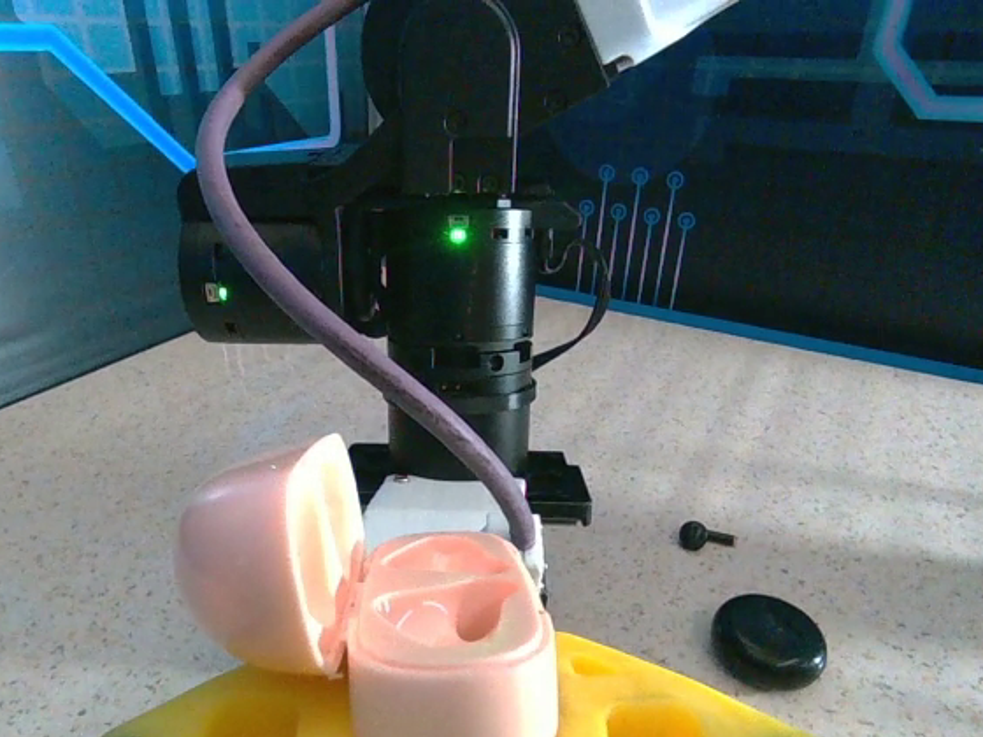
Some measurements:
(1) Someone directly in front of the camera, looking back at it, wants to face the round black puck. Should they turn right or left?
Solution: left
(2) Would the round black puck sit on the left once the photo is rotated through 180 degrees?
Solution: yes
